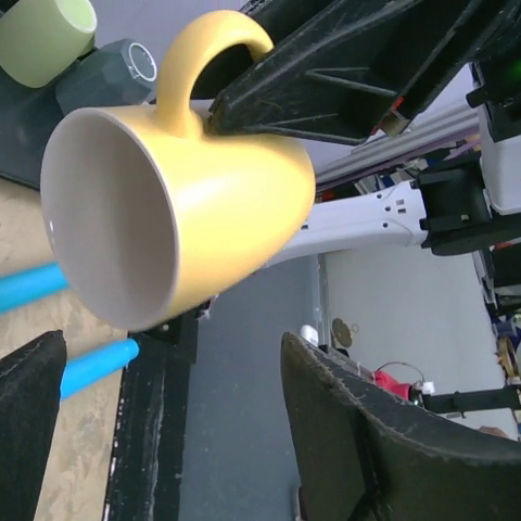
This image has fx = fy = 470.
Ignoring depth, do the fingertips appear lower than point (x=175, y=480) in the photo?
No.
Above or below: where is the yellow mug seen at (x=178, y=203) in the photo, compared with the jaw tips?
Above.
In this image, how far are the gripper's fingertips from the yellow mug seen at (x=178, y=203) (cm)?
About 4.4 cm.
